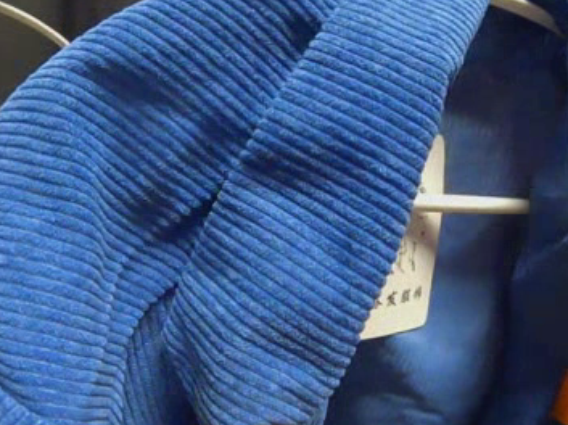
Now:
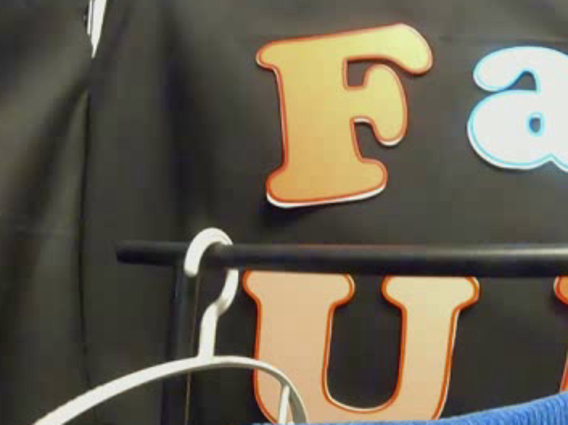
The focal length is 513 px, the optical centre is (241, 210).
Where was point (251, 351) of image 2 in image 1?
hidden
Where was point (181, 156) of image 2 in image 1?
out of view
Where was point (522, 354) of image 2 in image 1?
hidden
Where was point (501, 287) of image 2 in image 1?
hidden
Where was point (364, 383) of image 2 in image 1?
hidden
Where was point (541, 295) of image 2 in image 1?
hidden
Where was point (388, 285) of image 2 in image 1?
hidden
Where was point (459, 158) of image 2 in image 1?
out of view
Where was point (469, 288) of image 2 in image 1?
hidden
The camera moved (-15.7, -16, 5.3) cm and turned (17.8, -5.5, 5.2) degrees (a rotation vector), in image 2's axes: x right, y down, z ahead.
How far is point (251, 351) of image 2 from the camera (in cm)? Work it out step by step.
In image 1: hidden, so can't triangulate
Estimated depth ≈ 75.8 cm
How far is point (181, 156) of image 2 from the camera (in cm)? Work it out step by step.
In image 1: out of view, so can't triangulate
Estimated depth ≈ 85.2 cm
